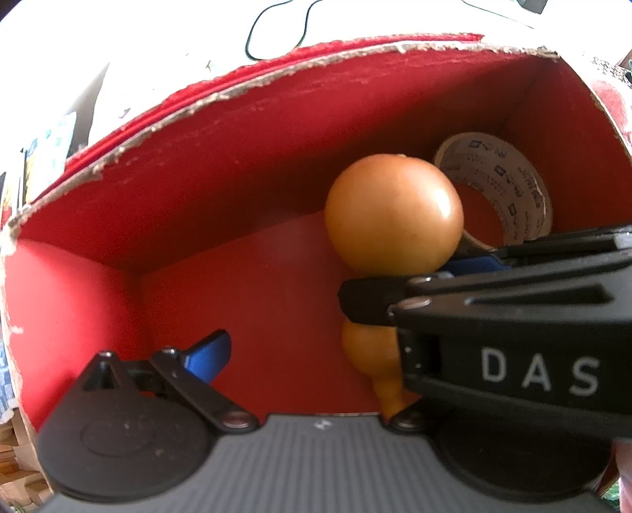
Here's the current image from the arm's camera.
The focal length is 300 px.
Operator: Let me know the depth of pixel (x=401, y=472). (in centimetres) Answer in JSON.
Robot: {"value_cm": 4.4}
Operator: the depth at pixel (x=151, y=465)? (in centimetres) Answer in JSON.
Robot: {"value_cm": 3.8}
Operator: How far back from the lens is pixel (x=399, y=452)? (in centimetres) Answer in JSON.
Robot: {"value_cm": 5.0}
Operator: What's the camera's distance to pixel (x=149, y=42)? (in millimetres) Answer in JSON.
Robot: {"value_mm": 323}
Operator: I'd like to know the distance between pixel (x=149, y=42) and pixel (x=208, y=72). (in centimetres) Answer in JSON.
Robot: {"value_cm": 18.4}
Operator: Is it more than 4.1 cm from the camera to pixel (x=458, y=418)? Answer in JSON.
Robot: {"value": true}
